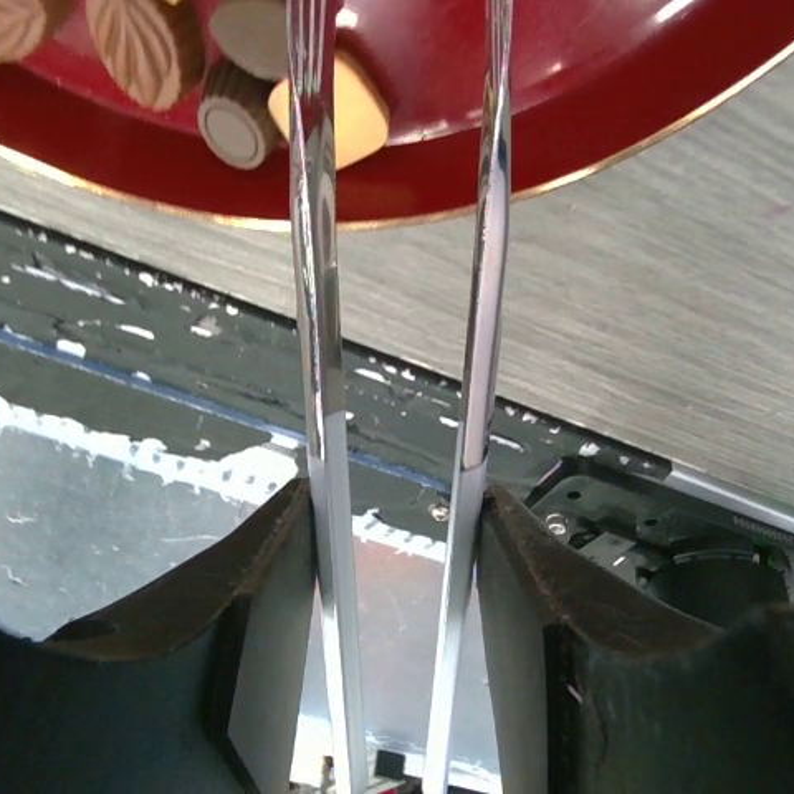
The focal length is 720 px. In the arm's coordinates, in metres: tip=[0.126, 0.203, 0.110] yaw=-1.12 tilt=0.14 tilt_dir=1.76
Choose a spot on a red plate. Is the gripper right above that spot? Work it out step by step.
Red plate: pixel (629, 65)
Going straight down, the gripper lands at: (442, 210)
Gap right in the image ≈ 0.045 m
Gap up in the image ≈ 0.051 m
Image right, in the arm's axes = (cos(yaw), sin(yaw)) = (cos(-1.12), sin(-1.12)) = (0.436, -0.900)
Image up, in the arm's axes = (-sin(yaw), cos(yaw)) = (0.900, 0.436)
Move = gap right × image right + gap up × image up = 0.045 × (0.436, -0.900) + 0.051 × (0.900, 0.436) = (0.066, -0.018) m
New position = tip + move = (0.126, 0.203) + (0.066, -0.018) = (0.192, 0.185) m
Length of the move = √(0.066² + (-0.018)²) = 0.068 m
Lined up (within 0.02 m)? 0.068 ≥ 0.02, so no
